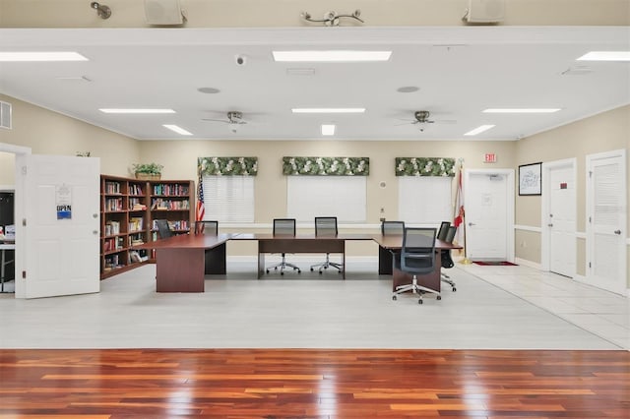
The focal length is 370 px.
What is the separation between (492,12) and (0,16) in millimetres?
4655

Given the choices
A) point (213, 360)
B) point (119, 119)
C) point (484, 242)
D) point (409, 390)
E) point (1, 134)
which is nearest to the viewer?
point (409, 390)

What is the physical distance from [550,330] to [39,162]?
6903 millimetres

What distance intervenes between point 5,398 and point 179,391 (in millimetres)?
1207

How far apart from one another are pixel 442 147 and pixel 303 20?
20.5 ft

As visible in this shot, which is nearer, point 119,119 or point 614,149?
point 614,149

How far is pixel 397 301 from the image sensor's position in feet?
16.9

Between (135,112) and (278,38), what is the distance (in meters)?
4.05

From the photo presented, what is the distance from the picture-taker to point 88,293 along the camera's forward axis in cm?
557

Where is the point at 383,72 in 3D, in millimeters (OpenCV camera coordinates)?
(813, -1632, 4387)

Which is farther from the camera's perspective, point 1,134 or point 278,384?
point 1,134

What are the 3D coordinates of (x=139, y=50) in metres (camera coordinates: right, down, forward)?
(-1.77, -1.61, 3.73)

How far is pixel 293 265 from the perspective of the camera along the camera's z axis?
7.86 metres

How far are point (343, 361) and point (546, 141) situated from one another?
6.92 meters

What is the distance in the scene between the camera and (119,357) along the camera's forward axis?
3262 millimetres

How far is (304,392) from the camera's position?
2.68 m

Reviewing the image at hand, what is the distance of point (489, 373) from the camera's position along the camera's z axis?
2.99 m

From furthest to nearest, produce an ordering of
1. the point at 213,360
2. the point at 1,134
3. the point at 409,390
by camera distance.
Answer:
the point at 1,134
the point at 213,360
the point at 409,390

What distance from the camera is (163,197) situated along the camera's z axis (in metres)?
8.56

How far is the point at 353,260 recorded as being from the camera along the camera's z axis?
8.74 meters

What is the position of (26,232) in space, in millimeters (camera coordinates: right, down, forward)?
(-4097, 328, 5234)

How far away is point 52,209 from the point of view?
5379 millimetres

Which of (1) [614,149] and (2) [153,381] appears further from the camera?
(1) [614,149]
